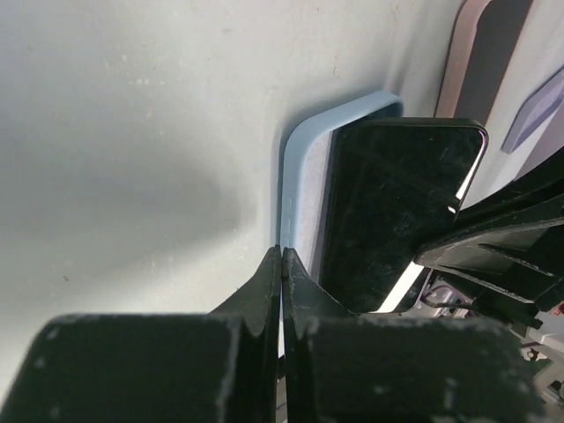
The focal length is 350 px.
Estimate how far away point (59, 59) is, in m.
0.08
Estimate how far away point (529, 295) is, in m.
0.21
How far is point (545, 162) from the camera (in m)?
0.20
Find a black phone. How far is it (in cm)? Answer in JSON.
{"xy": [400, 175], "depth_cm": 17.4}
